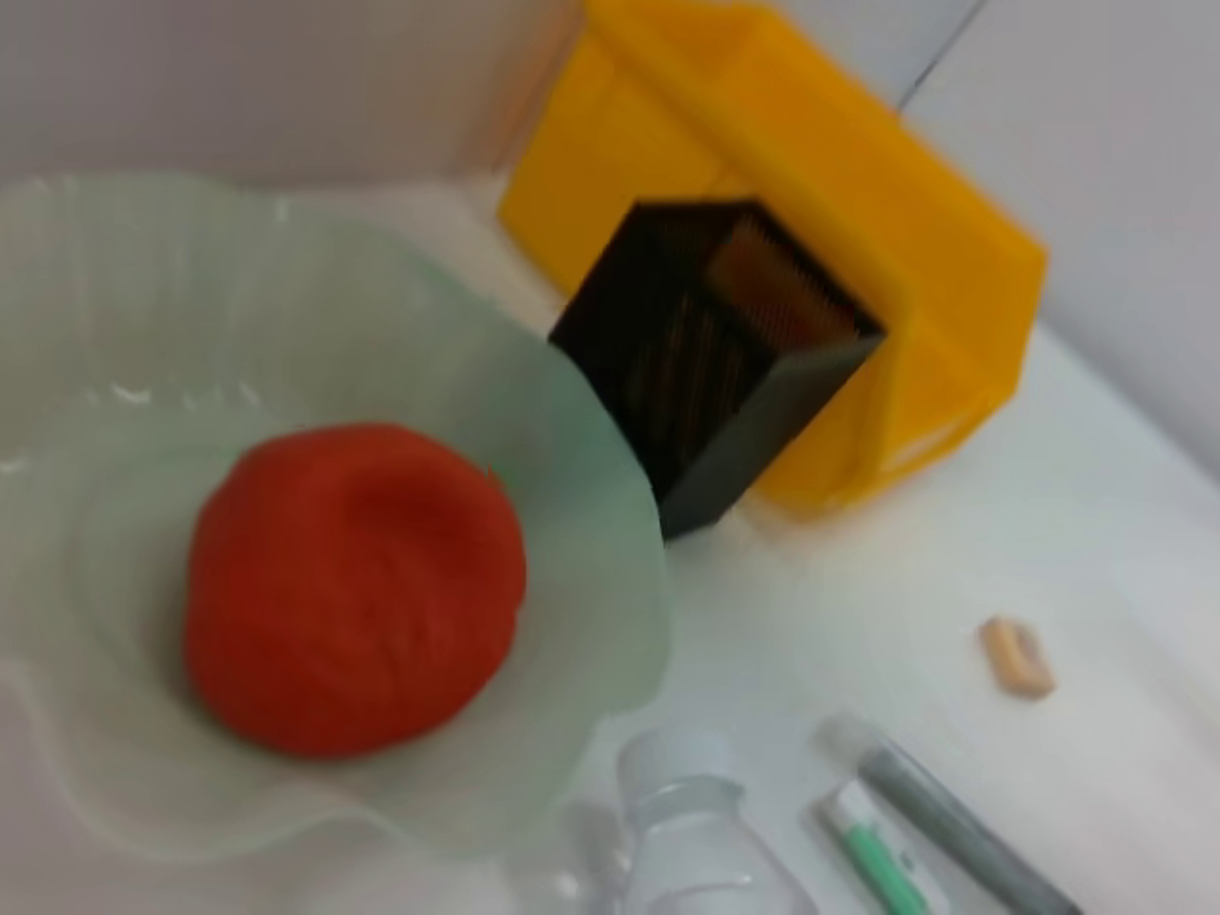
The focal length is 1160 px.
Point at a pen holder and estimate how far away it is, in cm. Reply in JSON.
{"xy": [717, 361], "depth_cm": 36.4}
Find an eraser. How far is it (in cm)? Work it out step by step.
Location: (1015, 656)
Endpoints: (998, 616), (1033, 700)
Apparent span = √((1033 - 998)² + (700 - 616)²) = 91 px
Real span ≈ 3.9 cm
Distance from the camera = focal length · real span / apparent span = 1160 · 3.9 / 91 = 49.7 cm
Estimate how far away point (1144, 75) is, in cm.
76.1
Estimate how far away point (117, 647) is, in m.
0.30
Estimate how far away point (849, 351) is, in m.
0.39
